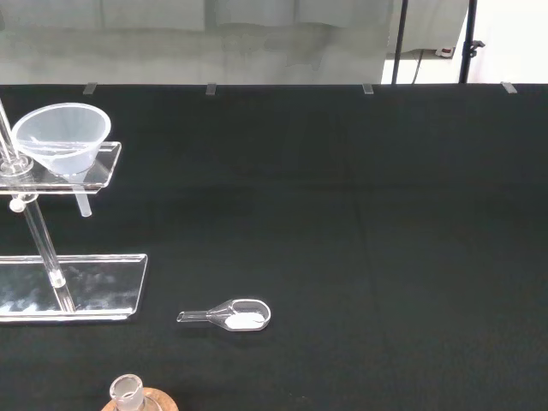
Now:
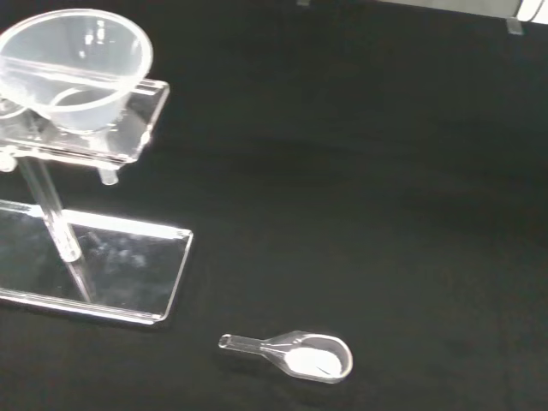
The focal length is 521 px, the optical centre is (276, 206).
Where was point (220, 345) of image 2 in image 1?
[177, 320]
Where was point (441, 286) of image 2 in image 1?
[329, 262]
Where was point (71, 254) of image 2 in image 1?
[58, 282]
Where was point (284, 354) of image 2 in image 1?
[224, 316]
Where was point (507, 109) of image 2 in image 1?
[365, 144]
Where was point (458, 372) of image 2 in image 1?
[344, 311]
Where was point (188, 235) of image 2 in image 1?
[144, 257]
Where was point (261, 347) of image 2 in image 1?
[207, 315]
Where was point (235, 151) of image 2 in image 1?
[172, 199]
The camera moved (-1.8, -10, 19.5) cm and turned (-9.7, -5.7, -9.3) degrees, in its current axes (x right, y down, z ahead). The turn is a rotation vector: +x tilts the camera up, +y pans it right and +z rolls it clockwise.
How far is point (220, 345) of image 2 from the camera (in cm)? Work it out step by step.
In image 1: (177, 320)
Lens distortion: small
With the camera's turn undone = (177, 320) rotated by (9.7, 5.7, 9.3) degrees = (222, 217)
Disparity in y = 217 − 345 = -128 px
Pixels from centre = 217 − 206 = 11 px
Depth = (focal length × move down − pixels from centre × move ahead) ÷ disparity = (521 × (-10) − 11 × 19.5) ÷ (-128) = (-5210 − 214.5) ÷ (-128) = -5424.5 ÷ (-128) = 42.4 cm
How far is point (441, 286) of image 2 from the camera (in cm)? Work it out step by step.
In image 1: (329, 262)
Lens distortion: small
With the camera's turn undone = (329, 262) rotated by (9.7, 5.7, 9.3) degrees = (379, 186)
Disparity in y = 186 − 286 = -100 px
Pixels from centre = 186 − 206 = -20 px
Depth = (focal length × move down − pixels from centre × move ahead) ÷ disparity = (521 × (-10) − (-20) × 19.5) ÷ (-100) = (-5210 − (-390)) ÷ (-100) = -4820 ÷ (-100) = 48.2 cm
